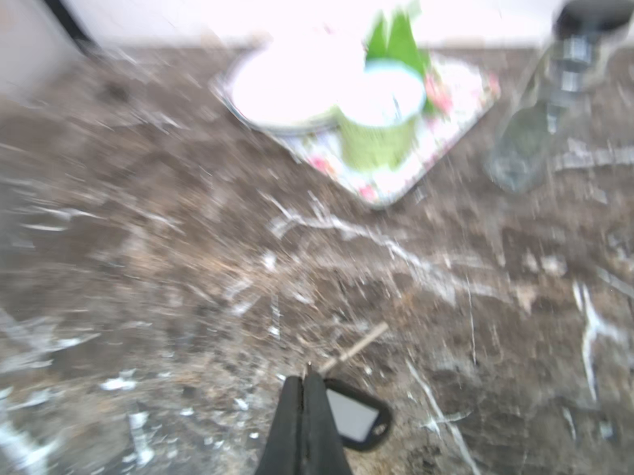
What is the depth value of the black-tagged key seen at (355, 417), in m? 0.178
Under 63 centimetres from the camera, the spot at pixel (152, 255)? yes
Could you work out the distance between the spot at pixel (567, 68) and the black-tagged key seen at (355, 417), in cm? 26.3
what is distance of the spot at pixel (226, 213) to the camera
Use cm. 27.9
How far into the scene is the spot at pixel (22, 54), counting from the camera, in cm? 50.3
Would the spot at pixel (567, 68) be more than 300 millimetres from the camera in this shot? no
